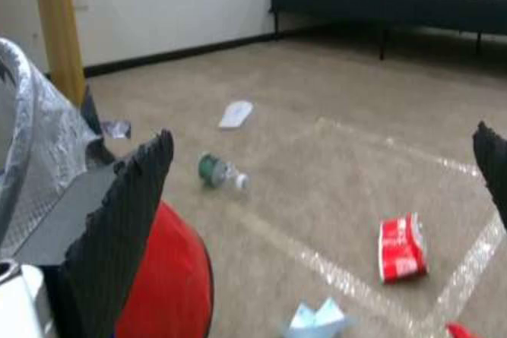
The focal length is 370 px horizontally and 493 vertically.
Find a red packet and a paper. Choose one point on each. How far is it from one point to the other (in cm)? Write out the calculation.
Red packet: pixel (402, 252), depth ~ 71.4 cm
Paper: pixel (311, 332), depth ~ 54.4 cm
Offset in the image plane ~ 18.9 cm
Depth offset = 71.4 - 54.4 = 17.0 cm
Distance = sqrt(offset in the image plane**2 + depth offset**2) = sqrt(18.9**2 + 17.0**2) = 25.4 cm
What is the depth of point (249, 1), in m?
2.82
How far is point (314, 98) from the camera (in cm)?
169.0
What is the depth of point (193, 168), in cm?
112.3
